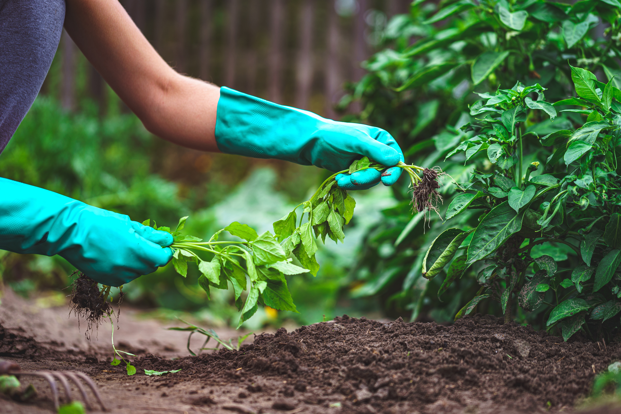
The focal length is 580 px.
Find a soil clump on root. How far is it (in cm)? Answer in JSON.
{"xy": [89, 302], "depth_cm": 71.1}
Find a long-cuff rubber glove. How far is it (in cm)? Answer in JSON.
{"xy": [303, 138], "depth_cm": 76.6}
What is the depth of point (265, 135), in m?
0.79
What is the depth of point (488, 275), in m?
0.67
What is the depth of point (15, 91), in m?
0.73
